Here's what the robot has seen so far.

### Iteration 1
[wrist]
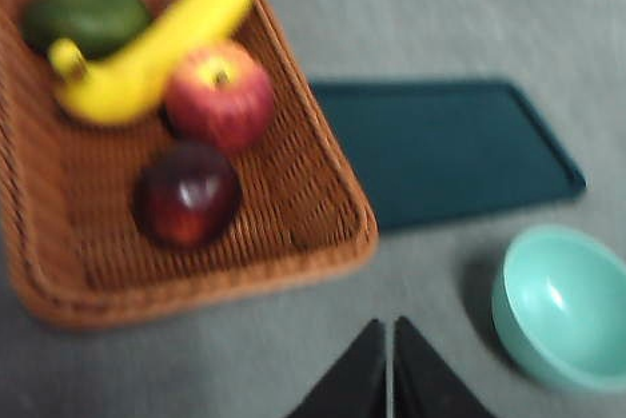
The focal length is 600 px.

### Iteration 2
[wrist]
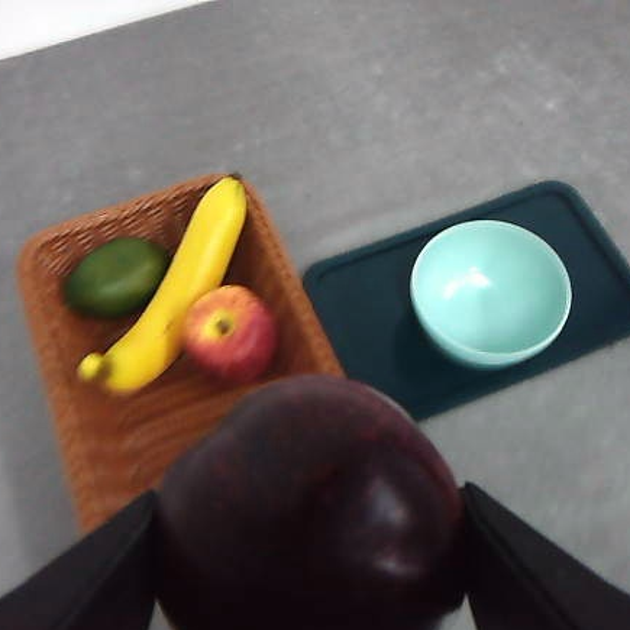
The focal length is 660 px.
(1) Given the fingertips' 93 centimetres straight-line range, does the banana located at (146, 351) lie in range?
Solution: yep
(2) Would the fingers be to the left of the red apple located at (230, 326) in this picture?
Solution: nope
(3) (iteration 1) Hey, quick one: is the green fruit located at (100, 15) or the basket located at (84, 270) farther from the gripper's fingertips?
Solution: the green fruit
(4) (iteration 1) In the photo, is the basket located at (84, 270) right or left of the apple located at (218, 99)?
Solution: left
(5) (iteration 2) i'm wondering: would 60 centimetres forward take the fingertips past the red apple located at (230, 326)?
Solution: yep
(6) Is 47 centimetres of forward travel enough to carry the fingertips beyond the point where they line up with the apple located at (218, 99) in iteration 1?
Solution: yep
